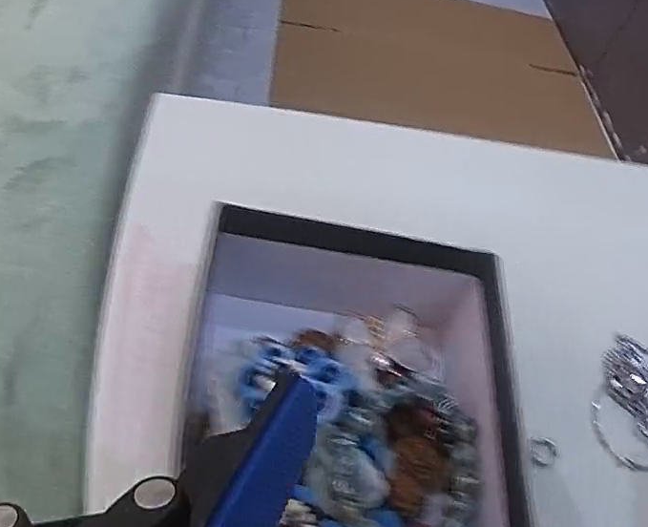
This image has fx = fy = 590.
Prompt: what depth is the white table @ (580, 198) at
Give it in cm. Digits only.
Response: 32.8

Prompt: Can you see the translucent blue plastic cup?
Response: no

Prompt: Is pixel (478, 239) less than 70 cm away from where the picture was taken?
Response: yes

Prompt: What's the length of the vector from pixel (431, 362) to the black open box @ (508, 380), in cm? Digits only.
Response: 4.0

